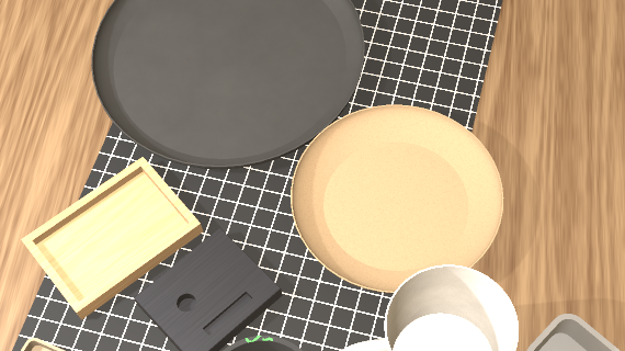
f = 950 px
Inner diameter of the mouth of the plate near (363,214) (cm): 18
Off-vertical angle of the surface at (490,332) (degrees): 6
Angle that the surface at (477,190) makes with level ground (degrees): 23
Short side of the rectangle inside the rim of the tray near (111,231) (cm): 7
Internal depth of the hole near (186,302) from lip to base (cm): 1
